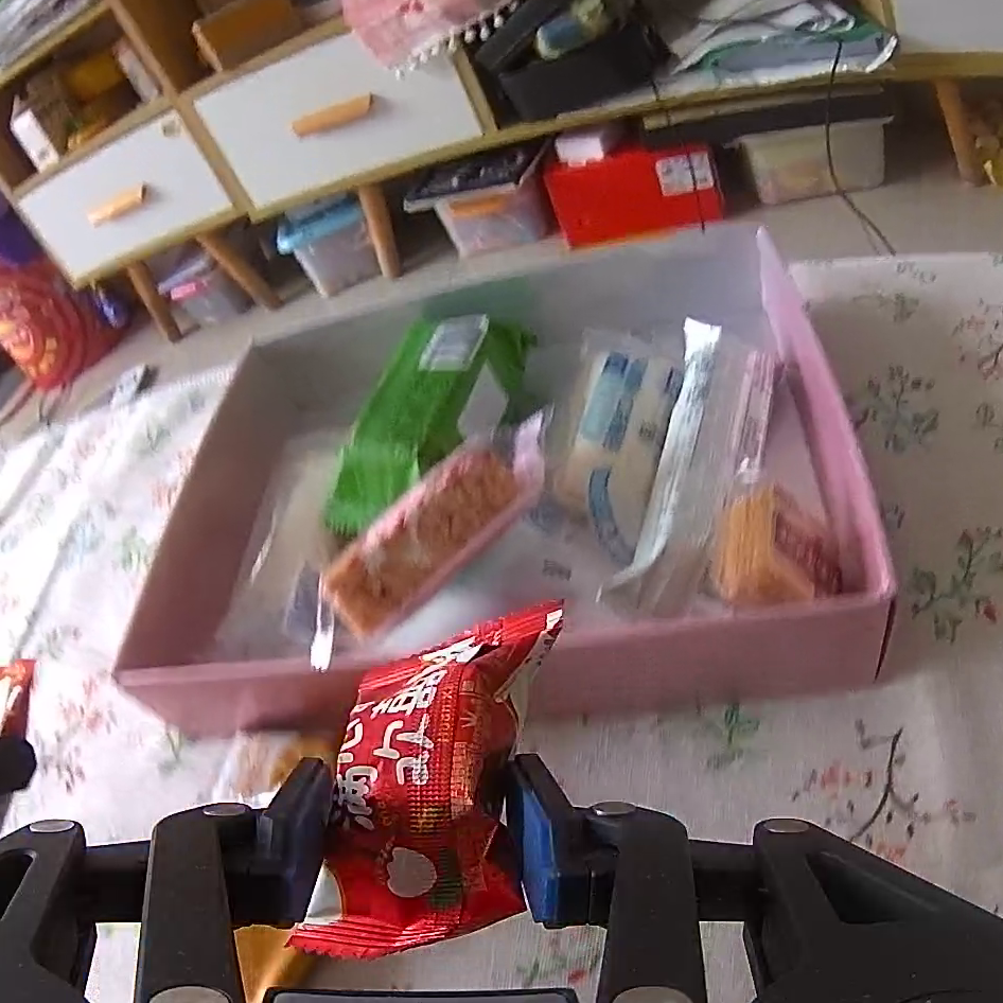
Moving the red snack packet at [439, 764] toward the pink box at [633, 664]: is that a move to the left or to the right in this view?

Right

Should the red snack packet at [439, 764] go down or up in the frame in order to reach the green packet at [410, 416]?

Up

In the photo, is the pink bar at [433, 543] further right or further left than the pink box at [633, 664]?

Left

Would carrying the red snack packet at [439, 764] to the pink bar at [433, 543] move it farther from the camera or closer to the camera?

Farther

